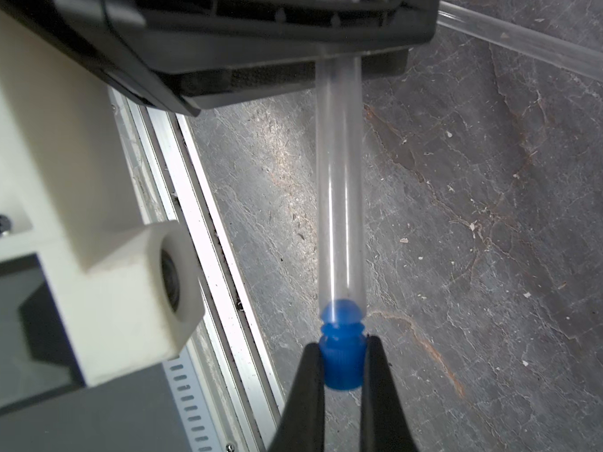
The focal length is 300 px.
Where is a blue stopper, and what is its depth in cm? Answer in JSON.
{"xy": [342, 370], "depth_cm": 8.3}
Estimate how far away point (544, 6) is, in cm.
21.5
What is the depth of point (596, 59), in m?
0.21
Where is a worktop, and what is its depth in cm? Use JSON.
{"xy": [562, 261], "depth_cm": 22.7}
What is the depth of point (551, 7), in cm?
21.4
